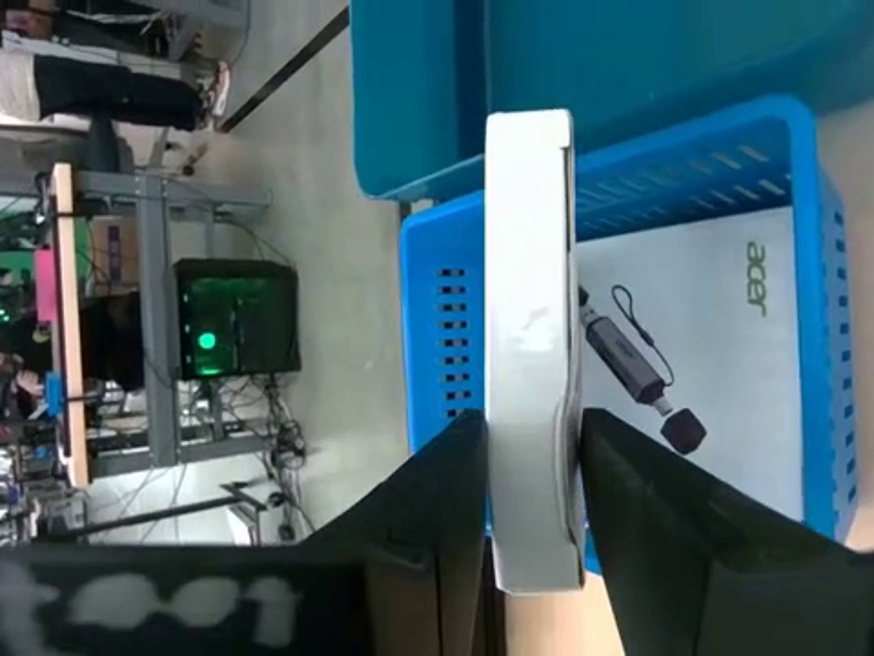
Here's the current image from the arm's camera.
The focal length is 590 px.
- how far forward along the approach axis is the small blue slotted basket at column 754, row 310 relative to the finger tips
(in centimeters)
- 5.2 centimeters
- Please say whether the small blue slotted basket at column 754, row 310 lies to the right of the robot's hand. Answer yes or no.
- Yes
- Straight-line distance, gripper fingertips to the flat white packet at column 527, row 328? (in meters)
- 0.024 meters
